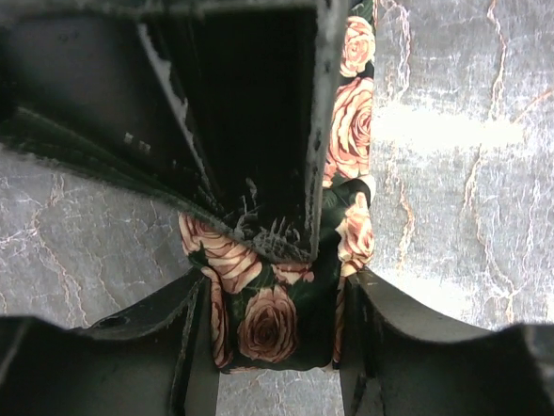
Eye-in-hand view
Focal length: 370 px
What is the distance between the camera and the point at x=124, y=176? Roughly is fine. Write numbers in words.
eight centimetres
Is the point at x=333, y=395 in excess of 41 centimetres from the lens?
nope
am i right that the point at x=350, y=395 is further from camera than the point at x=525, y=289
nope
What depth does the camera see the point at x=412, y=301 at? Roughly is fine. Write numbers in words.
nine centimetres
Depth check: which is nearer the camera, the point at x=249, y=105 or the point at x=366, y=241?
the point at x=249, y=105
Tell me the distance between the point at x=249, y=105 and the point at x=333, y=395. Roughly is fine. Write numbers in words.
fifteen centimetres
